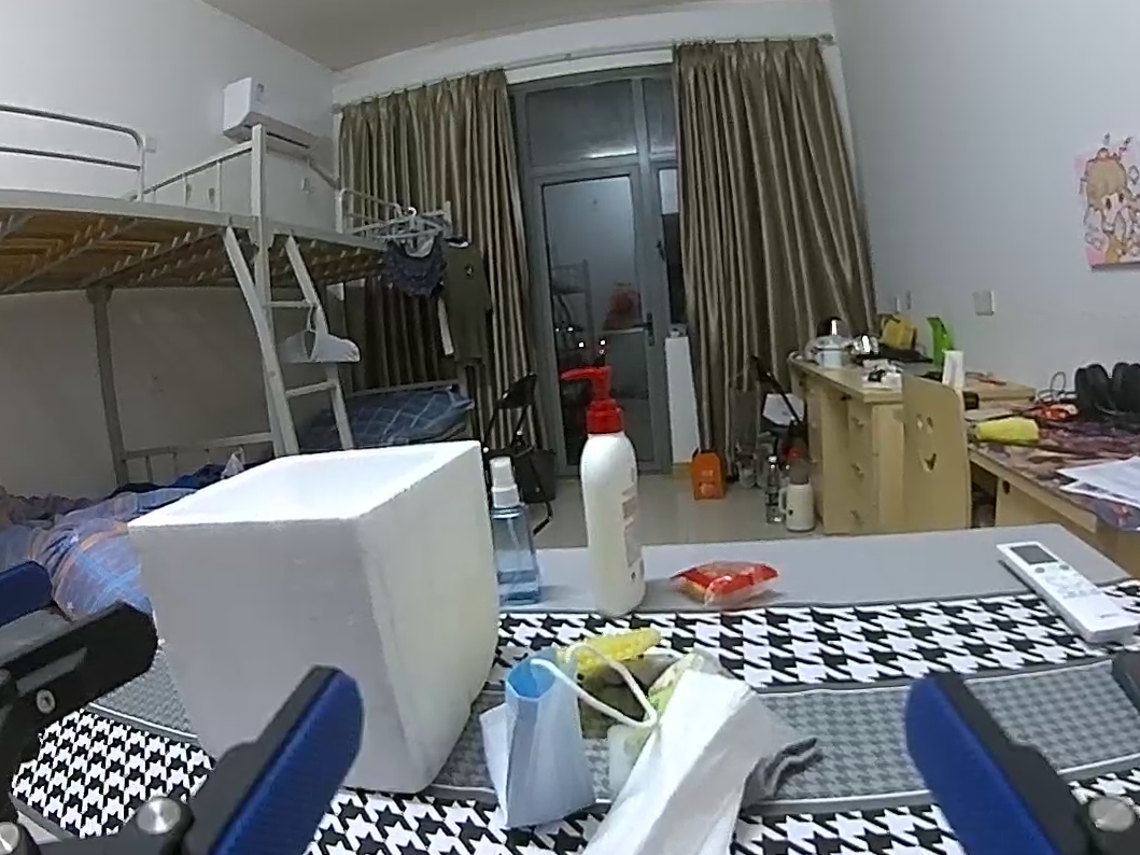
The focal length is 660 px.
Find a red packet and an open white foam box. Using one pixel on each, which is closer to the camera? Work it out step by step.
Red packet: pixel (727, 580), depth ≈ 52.6 cm
Open white foam box: pixel (319, 601), depth ≈ 28.5 cm
Depths: 28.5 < 52.6
Closer: open white foam box
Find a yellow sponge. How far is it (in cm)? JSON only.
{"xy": [619, 647], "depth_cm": 36.0}
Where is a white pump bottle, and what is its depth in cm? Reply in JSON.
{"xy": [610, 505], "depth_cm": 50.6}
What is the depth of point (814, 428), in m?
2.91
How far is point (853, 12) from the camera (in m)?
2.85
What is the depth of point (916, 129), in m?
2.41
